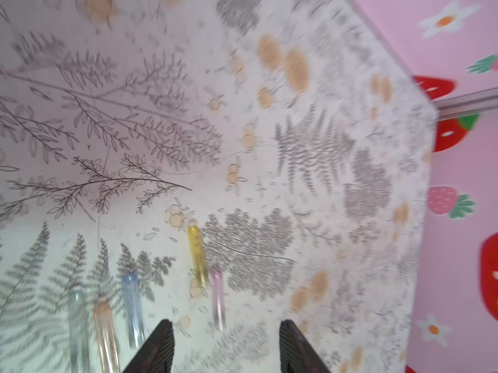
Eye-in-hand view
Going 10 centimetres along the direction the fingers point: short of the pink cover seen at (218, 298) still? Answer yes or no. No.
what's the side-to-side gap from the fingers to the pink cover seen at (218, 298)
Report lengths in centimeters. Left by 0.9 centimetres.
distance from fingertips to the yellow cover seen at (197, 254), in centimeters? 8.6 centimetres.
